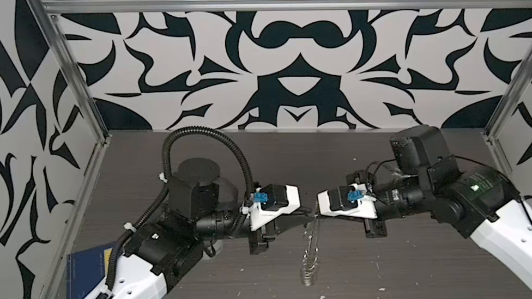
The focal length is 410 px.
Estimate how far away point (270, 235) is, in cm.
60.0
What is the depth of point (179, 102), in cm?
118.6
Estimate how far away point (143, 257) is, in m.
0.52
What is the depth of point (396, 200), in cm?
58.7
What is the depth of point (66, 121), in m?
1.10
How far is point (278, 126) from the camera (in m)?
1.26
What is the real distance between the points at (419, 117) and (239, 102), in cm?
54.4
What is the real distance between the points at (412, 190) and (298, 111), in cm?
68.5
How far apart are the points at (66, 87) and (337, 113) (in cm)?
74.8
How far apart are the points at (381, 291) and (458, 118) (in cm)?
60.5
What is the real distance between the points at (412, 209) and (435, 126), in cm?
12.2
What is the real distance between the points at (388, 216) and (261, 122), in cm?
70.2
